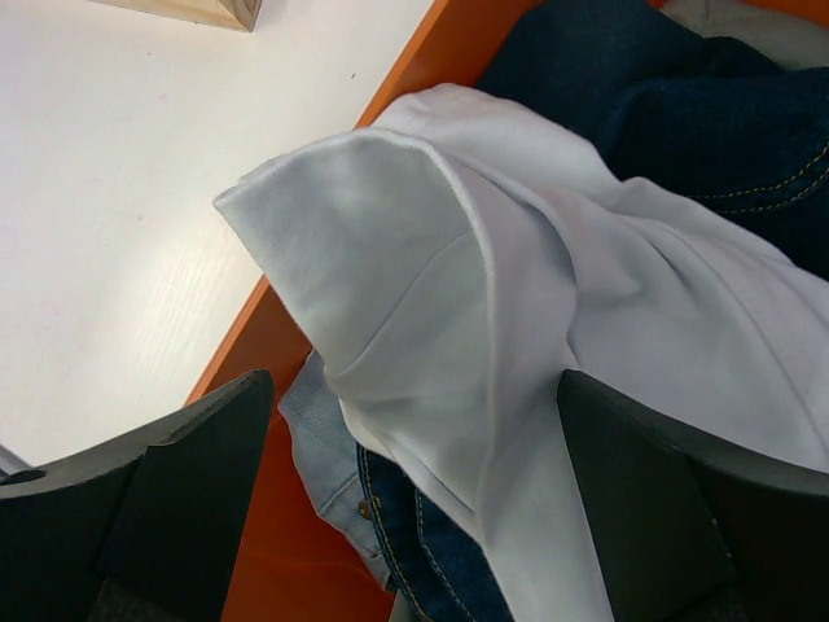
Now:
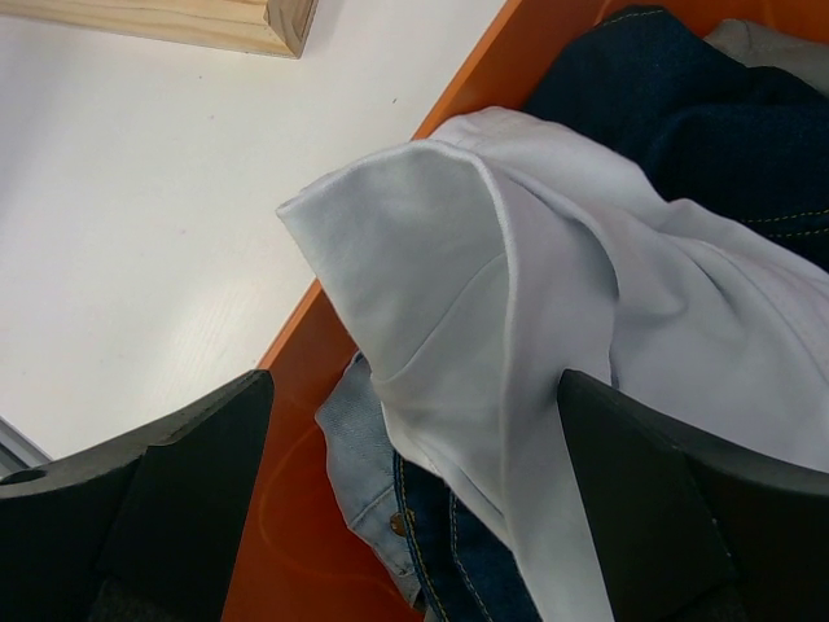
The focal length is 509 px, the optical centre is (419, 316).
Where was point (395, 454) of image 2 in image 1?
[357, 442]
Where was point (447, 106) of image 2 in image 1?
[396, 84]
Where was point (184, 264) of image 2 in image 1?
[142, 252]
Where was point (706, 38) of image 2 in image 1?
[663, 8]
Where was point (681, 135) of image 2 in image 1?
[636, 111]
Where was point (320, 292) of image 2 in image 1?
[269, 284]
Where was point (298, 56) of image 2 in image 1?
[250, 29]
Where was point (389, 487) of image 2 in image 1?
[355, 475]
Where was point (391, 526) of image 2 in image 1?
[360, 512]
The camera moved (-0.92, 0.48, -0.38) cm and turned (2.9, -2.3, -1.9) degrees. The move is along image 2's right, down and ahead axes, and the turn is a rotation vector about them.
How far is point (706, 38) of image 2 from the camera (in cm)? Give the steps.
Match in image 1: (663, 8)
Lens distortion: small
Without the rotation = (663, 8) rotated by (-2.9, 2.3, 1.9) degrees = (691, 45)
Parallax in x = 691 - 706 = -15 px
Pixels from centre = 691 - 419 = 272 px
Depth = (focal length * move right - pixels from centre * move ahead) / parallax = (509 * (-0.92) - 272 * (-0.38)) / (-15) = (-468.28 - (-103.36)) / (-15) = -364.92 / (-15) = 24.3 cm
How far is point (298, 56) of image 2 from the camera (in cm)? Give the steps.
Match in image 1: (250, 29)
Lens distortion: small
Without the rotation = (250, 29) rotated by (-2.9, 2.3, 1.9) degrees = (285, 60)
Parallax in x = 285 - 298 = -13 px
Pixels from centre = 285 - 419 = -134 px
Depth = (focal length * move right - pixels from centre * move ahead) / parallax = (509 * (-0.92) - (-134) * (-0.38)) / (-13) = (-468.28 - 50.92) / (-13) = -519.2 / (-13) = 39.9 cm
